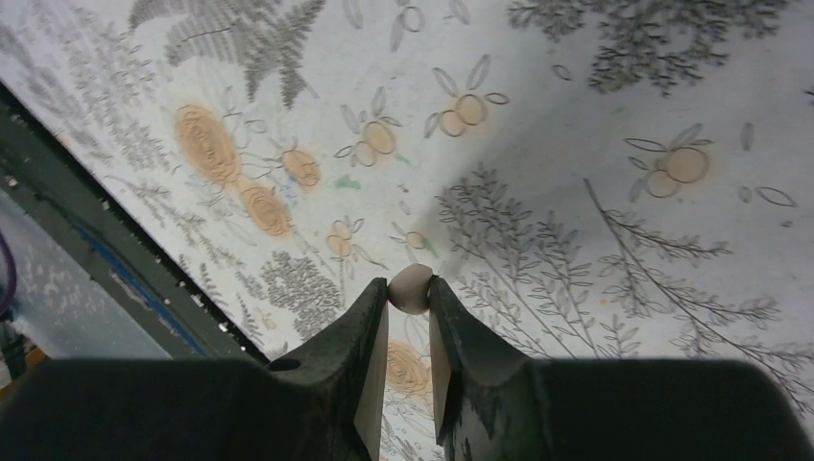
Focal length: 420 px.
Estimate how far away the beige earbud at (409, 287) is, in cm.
15.4
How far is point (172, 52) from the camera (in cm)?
17.5
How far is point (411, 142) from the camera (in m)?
0.144
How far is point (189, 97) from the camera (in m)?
0.184
